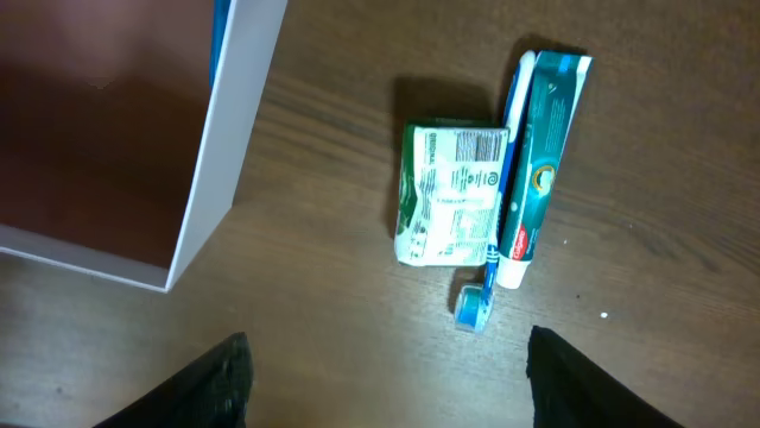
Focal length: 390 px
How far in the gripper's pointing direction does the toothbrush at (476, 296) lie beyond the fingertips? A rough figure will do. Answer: 0.15 m
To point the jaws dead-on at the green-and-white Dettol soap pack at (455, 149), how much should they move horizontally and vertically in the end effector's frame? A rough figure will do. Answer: 0.04 m to the right, 0.02 m up
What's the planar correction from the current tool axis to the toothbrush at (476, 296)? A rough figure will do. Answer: 0.07 m to the right, 0.09 m down
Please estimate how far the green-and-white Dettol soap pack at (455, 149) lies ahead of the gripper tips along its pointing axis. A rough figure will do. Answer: 0.13 m
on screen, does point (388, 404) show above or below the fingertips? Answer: below
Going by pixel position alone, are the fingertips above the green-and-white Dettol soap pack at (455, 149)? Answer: no
